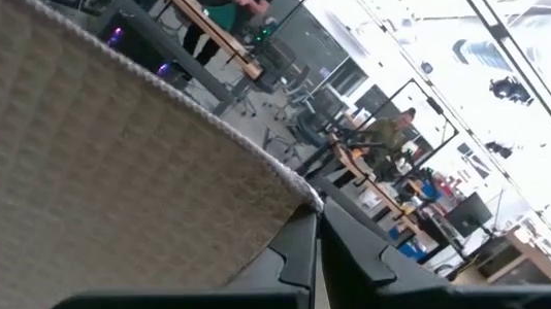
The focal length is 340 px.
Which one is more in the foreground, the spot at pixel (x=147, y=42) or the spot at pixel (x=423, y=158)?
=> The spot at pixel (x=147, y=42)
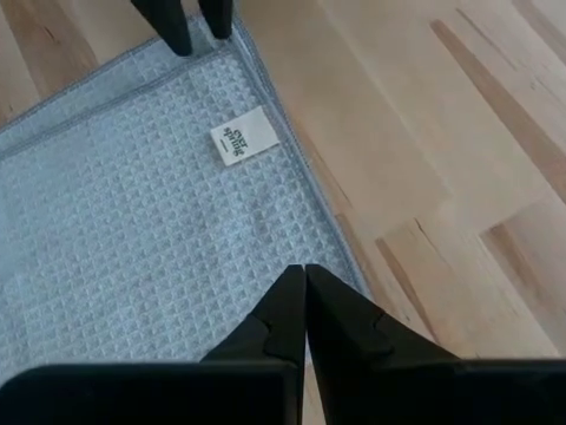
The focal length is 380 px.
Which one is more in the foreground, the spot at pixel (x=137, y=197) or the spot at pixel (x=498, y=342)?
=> The spot at pixel (x=498, y=342)
